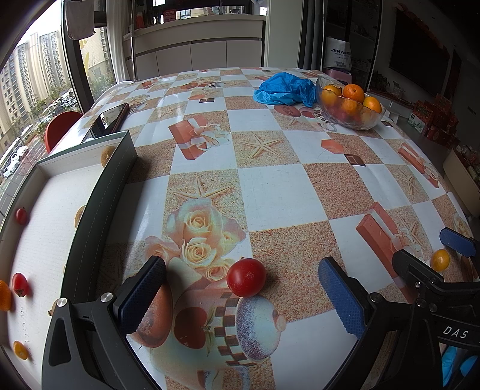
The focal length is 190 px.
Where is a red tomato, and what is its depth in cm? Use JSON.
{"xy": [246, 277], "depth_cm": 9.4}
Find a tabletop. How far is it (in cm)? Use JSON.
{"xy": [279, 192], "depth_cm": 15.3}
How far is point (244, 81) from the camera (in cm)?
36.2
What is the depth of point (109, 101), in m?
0.346
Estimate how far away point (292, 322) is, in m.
0.092
